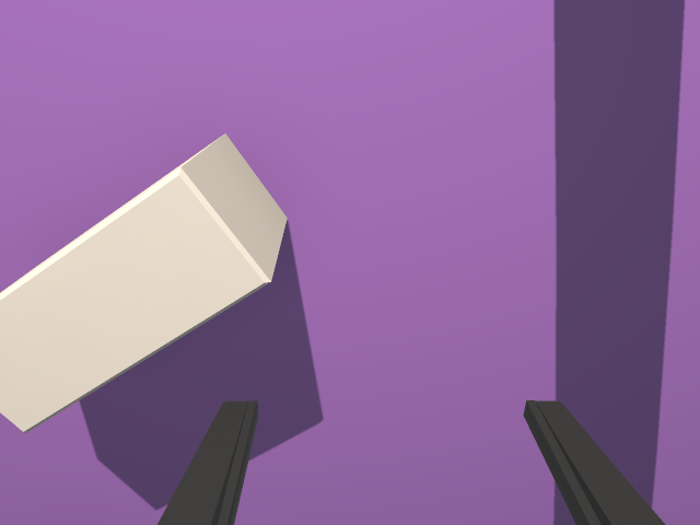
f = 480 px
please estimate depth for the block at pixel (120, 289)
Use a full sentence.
From the look of it, the block at pixel (120, 289) is 0.153 m from the camera.

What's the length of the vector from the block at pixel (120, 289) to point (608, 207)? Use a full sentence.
The vector from the block at pixel (120, 289) to point (608, 207) has a length of 0.207 m.

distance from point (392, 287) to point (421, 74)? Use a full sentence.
The vector from point (392, 287) to point (421, 74) has a length of 0.097 m.

